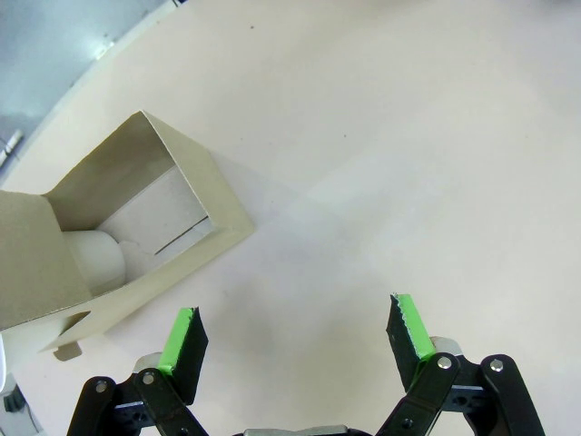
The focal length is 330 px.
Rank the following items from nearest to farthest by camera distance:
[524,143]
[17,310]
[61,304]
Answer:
[17,310] → [61,304] → [524,143]

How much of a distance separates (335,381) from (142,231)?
0.201 m

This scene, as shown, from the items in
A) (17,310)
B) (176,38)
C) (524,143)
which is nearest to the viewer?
(17,310)

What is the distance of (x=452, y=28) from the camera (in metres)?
0.235

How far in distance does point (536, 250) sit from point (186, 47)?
0.356 meters

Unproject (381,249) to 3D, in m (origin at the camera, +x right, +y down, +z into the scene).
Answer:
(0.067, 0.019, 0.234)

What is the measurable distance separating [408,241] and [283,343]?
0.121 meters

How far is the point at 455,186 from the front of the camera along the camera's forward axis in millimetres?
229

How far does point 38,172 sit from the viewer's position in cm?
29.0

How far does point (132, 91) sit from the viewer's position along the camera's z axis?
27.6 centimetres

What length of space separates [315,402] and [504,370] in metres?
0.187

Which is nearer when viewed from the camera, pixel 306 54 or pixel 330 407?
pixel 330 407

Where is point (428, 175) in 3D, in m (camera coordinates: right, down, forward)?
(0.104, -0.036, 0.232)

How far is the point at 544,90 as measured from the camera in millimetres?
219

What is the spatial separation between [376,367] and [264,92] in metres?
0.235

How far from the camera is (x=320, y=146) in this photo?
9.68 inches

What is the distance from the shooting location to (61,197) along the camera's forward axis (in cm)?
18.3

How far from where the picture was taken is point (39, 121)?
1.395m

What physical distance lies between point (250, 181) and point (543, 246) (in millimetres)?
248

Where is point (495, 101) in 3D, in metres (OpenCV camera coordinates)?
(0.173, -0.102, 0.227)

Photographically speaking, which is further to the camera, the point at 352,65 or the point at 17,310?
the point at 352,65

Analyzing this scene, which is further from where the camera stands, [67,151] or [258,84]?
[67,151]

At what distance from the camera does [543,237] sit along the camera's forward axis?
21.4cm
